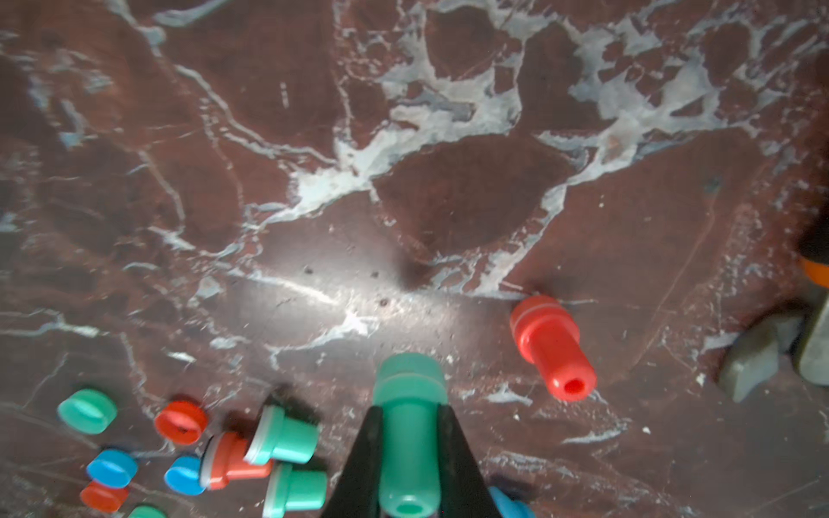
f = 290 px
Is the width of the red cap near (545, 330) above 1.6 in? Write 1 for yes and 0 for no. 0
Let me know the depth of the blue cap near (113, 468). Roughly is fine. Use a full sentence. The photo places the blue cap near (113, 468) at a depth of 8 in.
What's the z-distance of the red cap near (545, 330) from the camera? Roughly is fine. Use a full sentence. Measured from the camera, the red cap near (545, 330) is 5 in away.
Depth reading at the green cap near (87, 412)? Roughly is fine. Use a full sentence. Relative to the camera, the green cap near (87, 412) sits at a depth of 7 in.
